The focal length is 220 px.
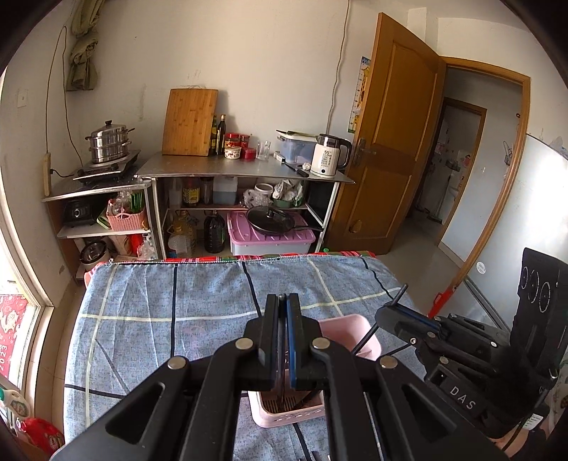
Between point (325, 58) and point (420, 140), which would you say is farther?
point (420, 140)

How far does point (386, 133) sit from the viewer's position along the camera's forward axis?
1.207m

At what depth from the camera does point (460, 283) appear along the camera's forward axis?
799mm

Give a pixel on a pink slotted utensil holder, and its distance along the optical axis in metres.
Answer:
(349,329), 0.264 metres

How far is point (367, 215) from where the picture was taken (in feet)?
5.231

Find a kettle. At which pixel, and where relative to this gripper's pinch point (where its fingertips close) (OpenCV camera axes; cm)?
(328,156), offset (26.1, -51.4, 97.6)

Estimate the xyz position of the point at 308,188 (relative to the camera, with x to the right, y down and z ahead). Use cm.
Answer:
(20.8, -41.9, 160.3)

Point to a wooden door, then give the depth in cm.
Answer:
(390,142), 125.3 cm

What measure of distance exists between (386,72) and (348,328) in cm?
148.2

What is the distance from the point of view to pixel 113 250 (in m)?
1.172

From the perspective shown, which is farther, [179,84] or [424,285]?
[424,285]

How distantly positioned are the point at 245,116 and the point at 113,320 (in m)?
1.356

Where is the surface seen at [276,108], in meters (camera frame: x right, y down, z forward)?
(-0.026, -0.910, 1.263)

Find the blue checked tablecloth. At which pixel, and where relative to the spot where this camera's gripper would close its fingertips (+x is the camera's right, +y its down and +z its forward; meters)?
(159,301), offset (-0.238, 0.079, 0.243)

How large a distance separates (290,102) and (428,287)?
1943mm

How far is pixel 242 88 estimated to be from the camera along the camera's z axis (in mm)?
1121

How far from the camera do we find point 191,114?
1081 millimetres

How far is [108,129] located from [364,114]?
57.37 inches

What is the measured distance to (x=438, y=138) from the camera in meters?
2.385

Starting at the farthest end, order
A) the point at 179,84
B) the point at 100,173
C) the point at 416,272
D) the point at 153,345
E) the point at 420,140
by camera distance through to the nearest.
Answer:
the point at 416,272 → the point at 420,140 → the point at 179,84 → the point at 100,173 → the point at 153,345

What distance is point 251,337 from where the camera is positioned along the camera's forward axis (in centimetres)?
8.6
